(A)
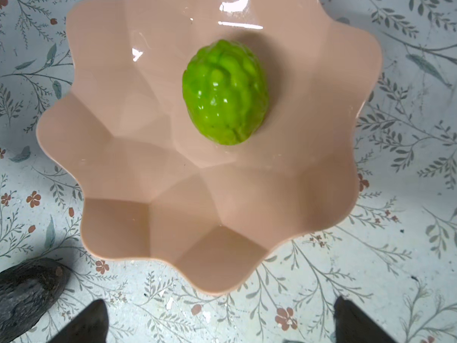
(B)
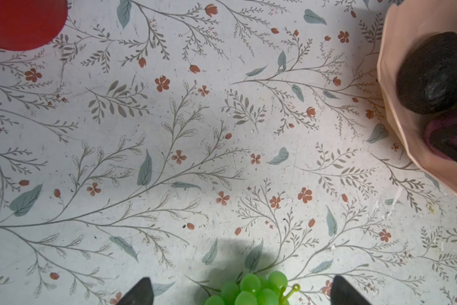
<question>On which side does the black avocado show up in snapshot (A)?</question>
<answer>left</answer>
